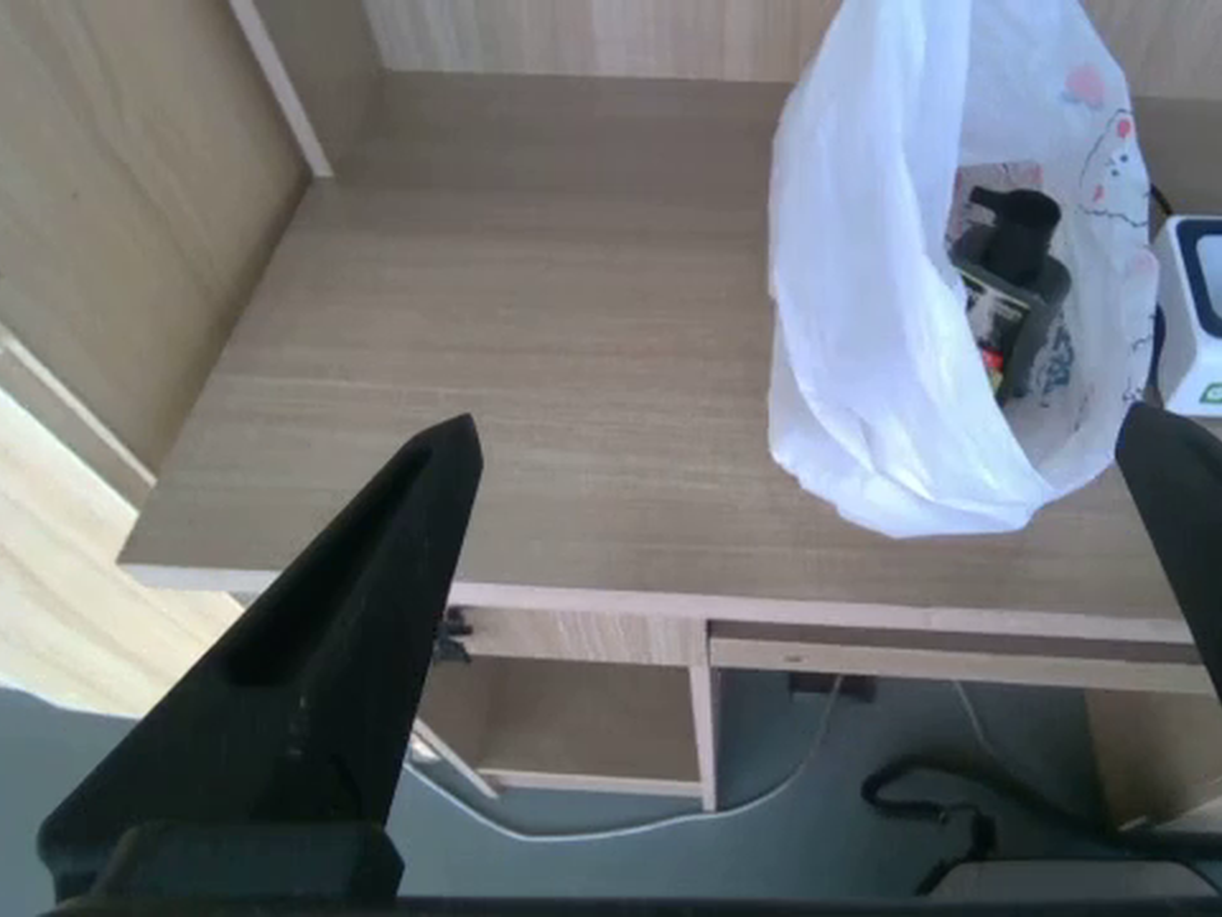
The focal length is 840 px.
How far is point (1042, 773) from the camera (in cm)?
103.4
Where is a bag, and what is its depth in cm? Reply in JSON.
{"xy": [907, 281], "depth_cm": 35.6}
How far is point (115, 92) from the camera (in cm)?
44.1
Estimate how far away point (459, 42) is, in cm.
65.4
